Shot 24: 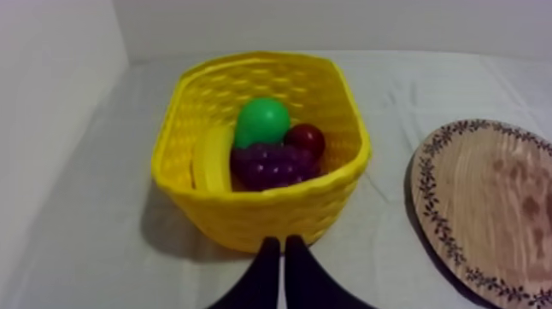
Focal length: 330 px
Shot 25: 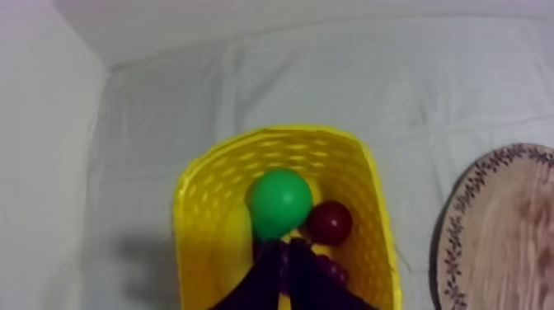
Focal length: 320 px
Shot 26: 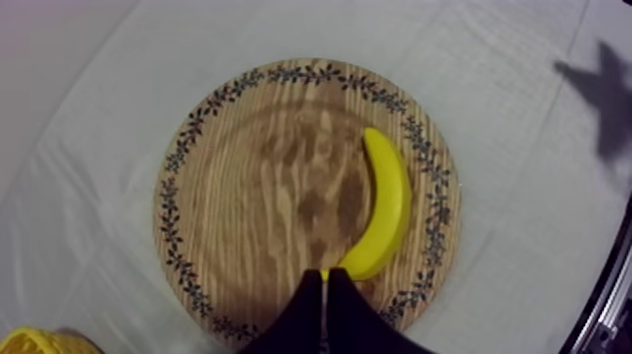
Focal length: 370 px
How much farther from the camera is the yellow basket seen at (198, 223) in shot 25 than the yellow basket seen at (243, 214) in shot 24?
6.4 centimeters.
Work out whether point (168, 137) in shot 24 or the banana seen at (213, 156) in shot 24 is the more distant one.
The banana seen at (213, 156) in shot 24.
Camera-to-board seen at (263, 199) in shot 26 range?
38.5 centimeters.
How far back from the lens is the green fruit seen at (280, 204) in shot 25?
33.0 centimeters.
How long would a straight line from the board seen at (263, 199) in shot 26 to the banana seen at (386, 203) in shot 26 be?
13.0 centimeters.
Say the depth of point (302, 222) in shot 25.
34.6 centimeters.
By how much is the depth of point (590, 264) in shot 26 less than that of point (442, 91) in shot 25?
10.7 centimeters.
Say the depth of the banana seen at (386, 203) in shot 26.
33.5 centimeters.
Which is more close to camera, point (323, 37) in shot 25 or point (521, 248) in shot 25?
Point (521, 248) in shot 25.
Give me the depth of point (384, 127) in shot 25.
41.1 centimeters.
